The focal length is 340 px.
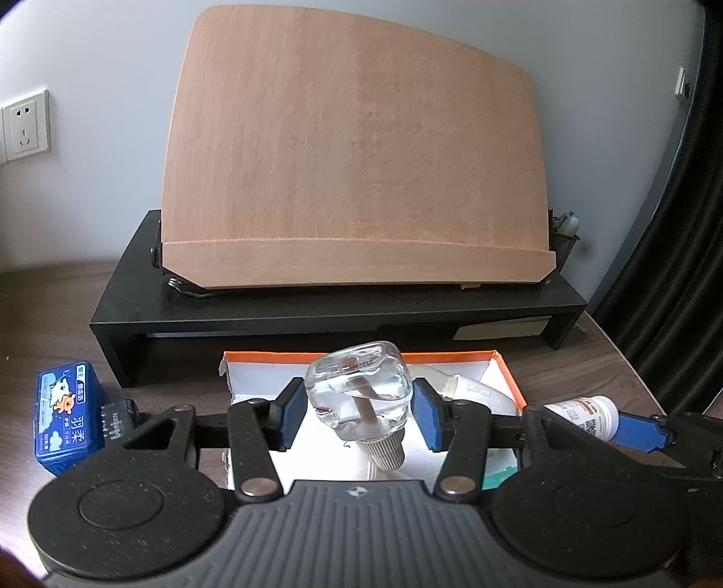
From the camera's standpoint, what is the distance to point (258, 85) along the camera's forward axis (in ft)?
0.73

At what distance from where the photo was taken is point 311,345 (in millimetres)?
307

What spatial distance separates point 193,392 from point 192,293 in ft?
0.28

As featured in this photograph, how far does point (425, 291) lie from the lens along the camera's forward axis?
0.910ft

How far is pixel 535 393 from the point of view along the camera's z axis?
30.7 cm

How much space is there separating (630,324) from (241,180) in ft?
2.80

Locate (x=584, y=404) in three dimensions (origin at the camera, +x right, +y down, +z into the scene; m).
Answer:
(0.110, 0.047, 0.134)

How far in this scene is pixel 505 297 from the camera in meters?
0.30

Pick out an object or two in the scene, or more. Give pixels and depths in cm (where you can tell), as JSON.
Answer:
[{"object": "clear glass bottle", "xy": [359, 391]}, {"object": "small white tube", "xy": [470, 389], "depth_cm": 22.8}, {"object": "blue tissue pack", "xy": [68, 416]}, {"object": "wooden book stand", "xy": [356, 153], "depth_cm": 25.6}]

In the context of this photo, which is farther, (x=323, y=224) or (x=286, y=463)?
(x=323, y=224)

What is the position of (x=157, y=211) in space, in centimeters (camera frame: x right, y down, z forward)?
(-22.8, -10.8, 31.7)

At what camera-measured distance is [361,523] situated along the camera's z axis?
0.05 metres

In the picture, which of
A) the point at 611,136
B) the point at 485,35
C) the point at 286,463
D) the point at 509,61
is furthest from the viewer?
the point at 611,136

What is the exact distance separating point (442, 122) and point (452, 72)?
0.223 ft

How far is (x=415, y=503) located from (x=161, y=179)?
15.97 inches

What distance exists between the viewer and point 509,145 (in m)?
0.30

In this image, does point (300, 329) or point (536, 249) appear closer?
point (300, 329)

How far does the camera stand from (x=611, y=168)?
0.47 m
